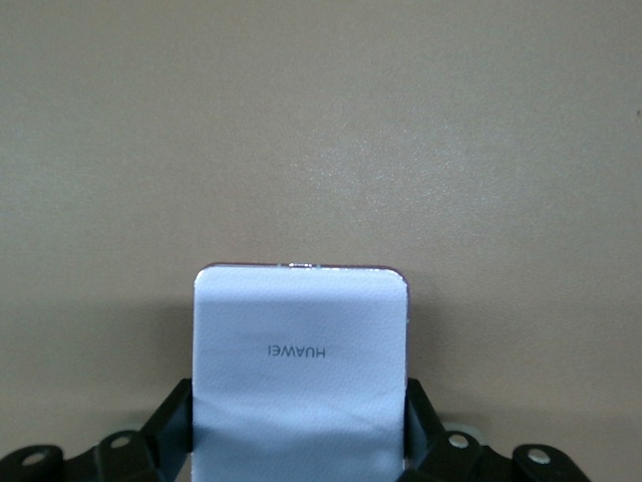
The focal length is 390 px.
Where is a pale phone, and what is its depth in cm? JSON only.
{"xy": [299, 376], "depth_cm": 12.8}
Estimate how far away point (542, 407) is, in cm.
14.4
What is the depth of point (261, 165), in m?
0.15
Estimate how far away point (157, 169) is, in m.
0.15
